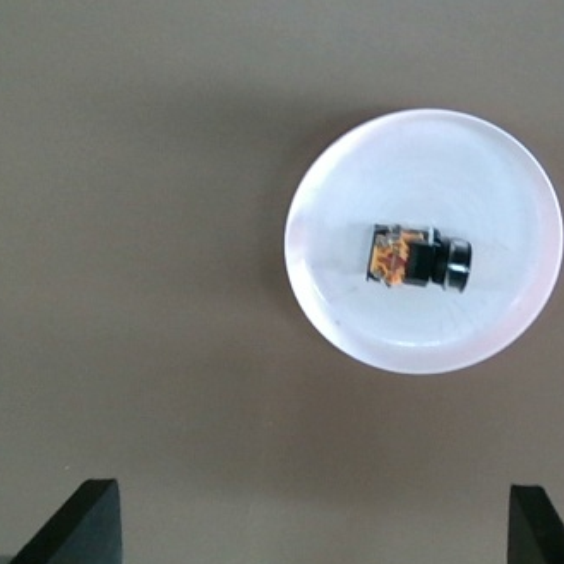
To line the gripper up with the plate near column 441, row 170, it needs to move 64 millimetres to the right.
From the wrist cam's viewpoint, getting the tool on the plate means going up.
Depth-wise, along the approach, the plate lies in front of the fingers by 285 millimetres.
